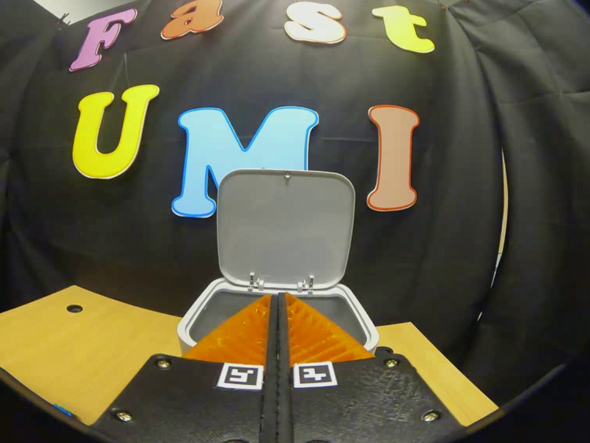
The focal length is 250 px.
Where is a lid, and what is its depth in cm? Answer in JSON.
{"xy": [284, 209], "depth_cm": 34.1}
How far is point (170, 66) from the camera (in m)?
0.591
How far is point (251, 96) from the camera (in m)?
0.582
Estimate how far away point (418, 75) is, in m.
0.585
